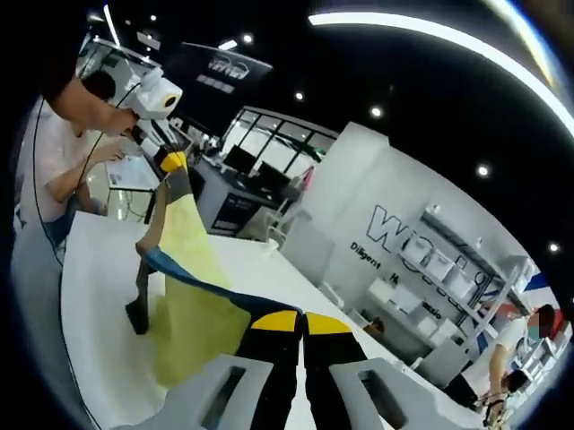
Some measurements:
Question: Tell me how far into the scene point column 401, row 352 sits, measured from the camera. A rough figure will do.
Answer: 1.9 metres

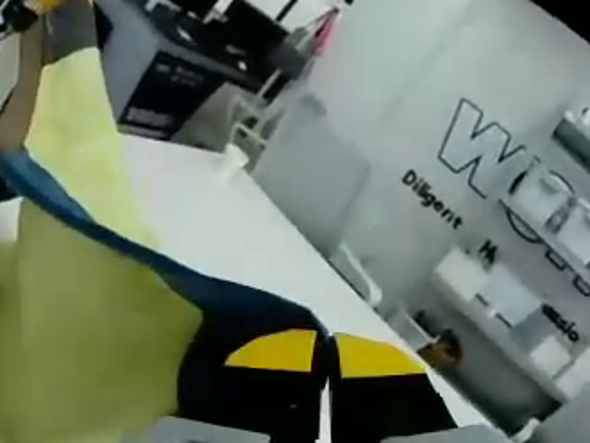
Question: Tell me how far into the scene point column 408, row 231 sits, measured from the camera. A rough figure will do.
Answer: 2.6 metres

